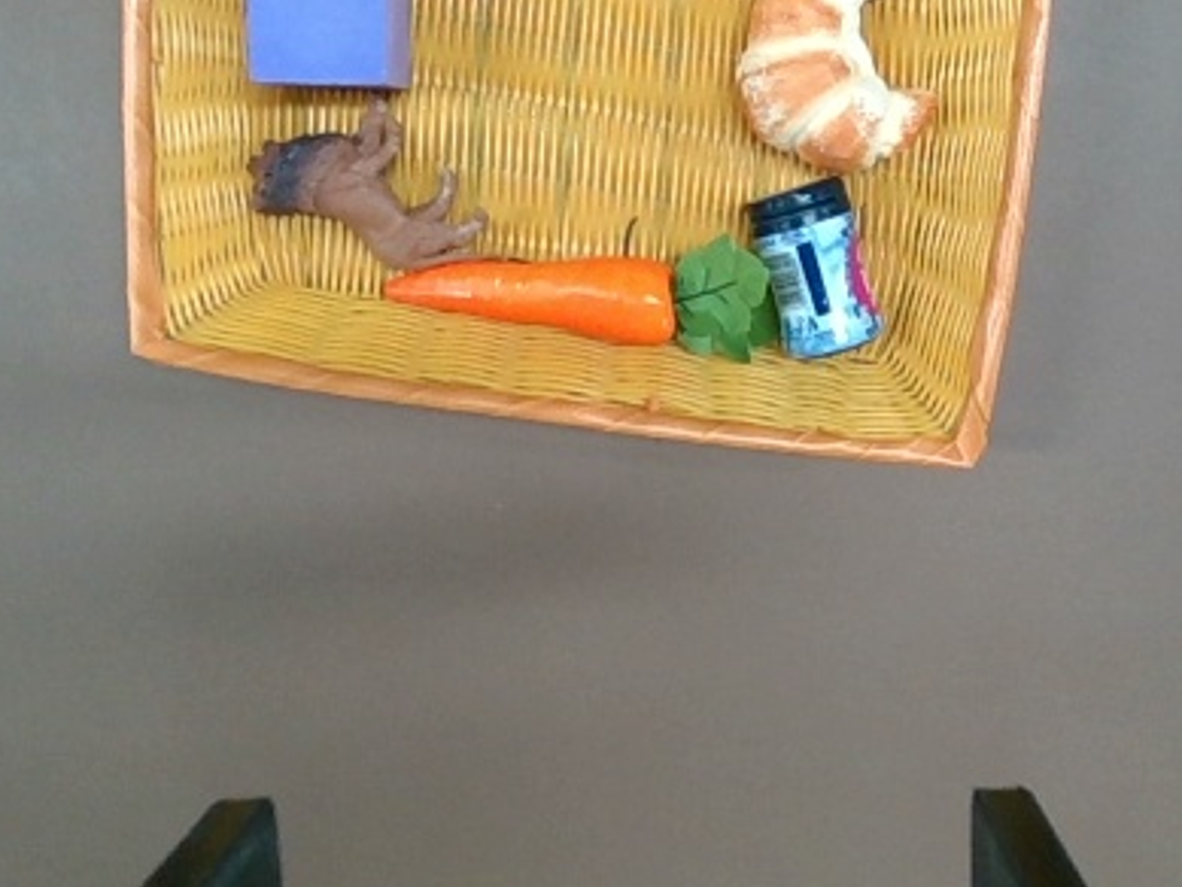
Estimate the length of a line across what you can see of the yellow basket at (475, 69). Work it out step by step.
Actual span ≈ 39.2 cm
Endpoints: (126, 23), (1030, 142)
Span in the image = √((1030 − 126)² + (142 − 23)²) = 912 px
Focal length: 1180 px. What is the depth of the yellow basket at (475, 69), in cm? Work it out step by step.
Depth = focal length × actual span / span in the image = 1180 × 39.2 / 912 = 50.7 cm
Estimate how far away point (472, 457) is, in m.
0.597
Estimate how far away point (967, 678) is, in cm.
62.0
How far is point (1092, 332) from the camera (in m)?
0.589
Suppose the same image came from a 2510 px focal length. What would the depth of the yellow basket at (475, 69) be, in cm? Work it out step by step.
Depth = focal length × actual span / span in the image = 2510 × 39.2 / 912 = 107.9 cm
